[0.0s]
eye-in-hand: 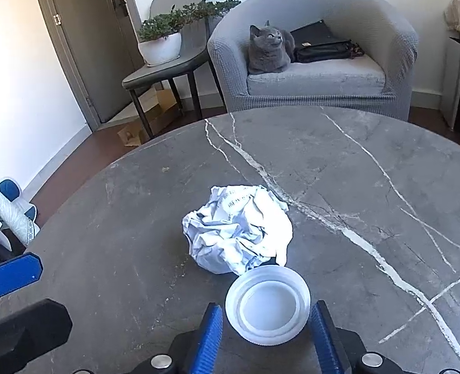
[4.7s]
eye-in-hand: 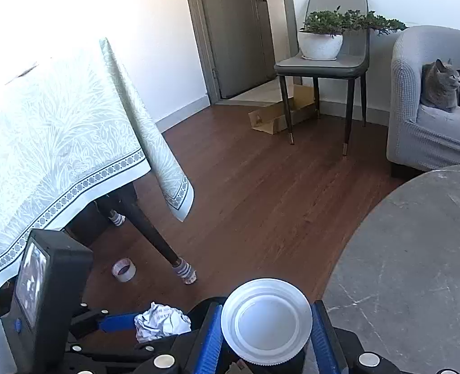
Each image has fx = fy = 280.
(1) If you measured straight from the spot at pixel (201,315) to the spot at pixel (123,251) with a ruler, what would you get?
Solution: The segment joining the spot at pixel (201,315) and the spot at pixel (123,251) has a length of 27.9 in.
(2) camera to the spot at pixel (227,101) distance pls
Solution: The spot at pixel (227,101) lies at roughly 91.0 in from the camera.
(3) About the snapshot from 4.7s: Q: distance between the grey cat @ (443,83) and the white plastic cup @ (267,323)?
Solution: The real-world distance between the grey cat @ (443,83) and the white plastic cup @ (267,323) is approximately 37.8 in.
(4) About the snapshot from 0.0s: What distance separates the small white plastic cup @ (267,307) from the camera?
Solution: The small white plastic cup @ (267,307) appears at a camera distance of 4.7 in.
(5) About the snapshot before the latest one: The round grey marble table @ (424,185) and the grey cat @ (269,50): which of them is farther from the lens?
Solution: Looking at the round grey marble table @ (424,185) and the grey cat @ (269,50), the one further back is the grey cat.
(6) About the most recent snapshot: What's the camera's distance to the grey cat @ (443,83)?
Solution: The estimated depth of the grey cat @ (443,83) from the camera is 26.1 in.
